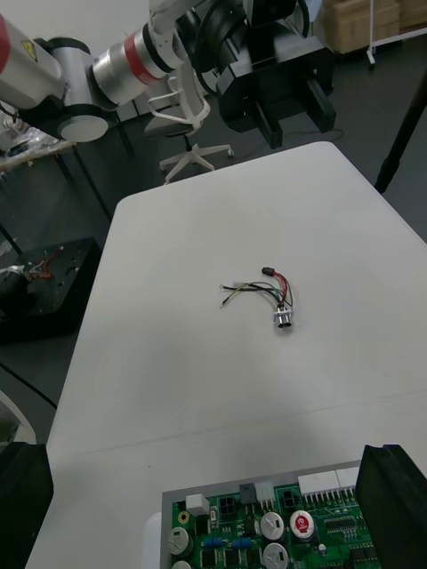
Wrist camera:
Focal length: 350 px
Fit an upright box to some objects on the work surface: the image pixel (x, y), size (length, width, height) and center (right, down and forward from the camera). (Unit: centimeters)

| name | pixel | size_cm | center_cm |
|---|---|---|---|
| wire harness with connector | [282, 295] | [16.7, 11.8, 2.1] | [10.1, 1.2, 67.1] |

